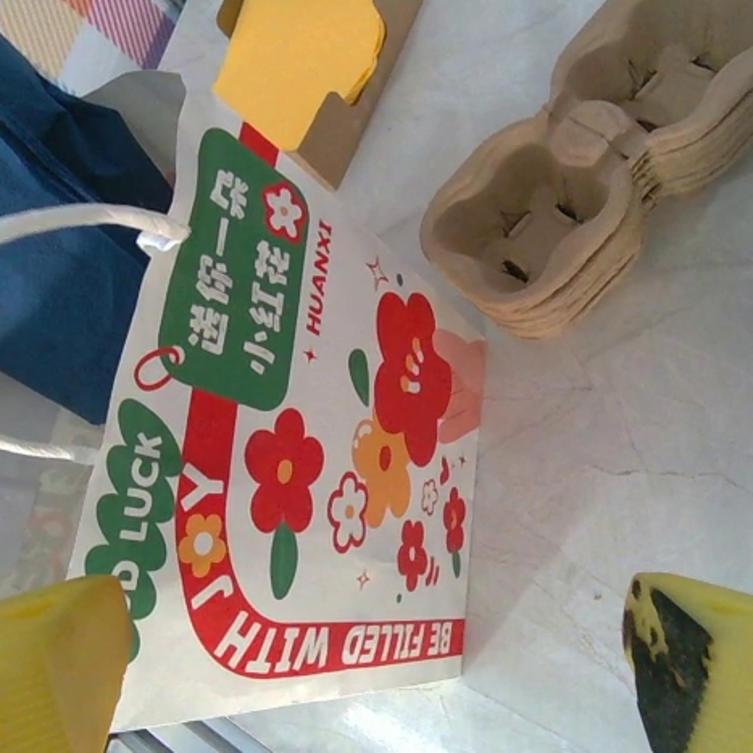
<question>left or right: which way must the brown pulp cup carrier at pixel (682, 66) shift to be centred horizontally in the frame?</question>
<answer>Left</answer>
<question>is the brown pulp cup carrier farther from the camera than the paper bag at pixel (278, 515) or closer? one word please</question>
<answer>Farther</answer>
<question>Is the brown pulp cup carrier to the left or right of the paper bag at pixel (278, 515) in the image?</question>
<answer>Right</answer>
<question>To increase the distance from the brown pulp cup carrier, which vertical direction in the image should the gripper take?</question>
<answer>Down</answer>
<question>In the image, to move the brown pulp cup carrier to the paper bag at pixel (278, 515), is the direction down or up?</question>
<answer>Down</answer>
